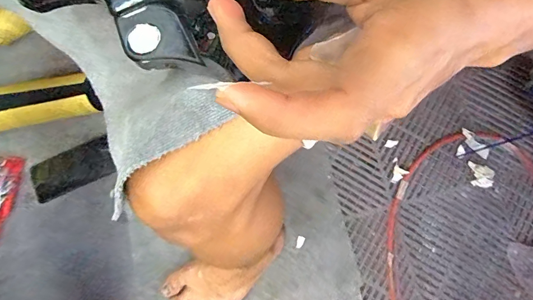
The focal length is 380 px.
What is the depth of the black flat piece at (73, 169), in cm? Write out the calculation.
Edges: (33, 186), (110, 153)
Physical span ≈ 16.5 cm
Apparent span = sqrt((110 - 33)^2 + (186 - 153)^2) = 84 px
Depth = focal length * physical span / apparent span = 380 * 16.5 / 84 = 74.6 cm
